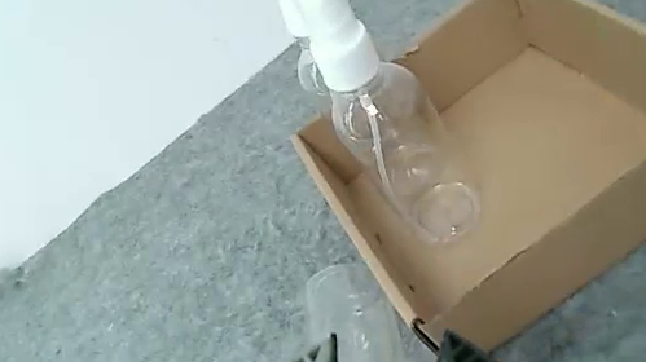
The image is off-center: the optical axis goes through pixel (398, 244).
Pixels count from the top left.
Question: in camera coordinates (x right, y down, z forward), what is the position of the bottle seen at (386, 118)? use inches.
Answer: -0.2, -2.1, 9.5

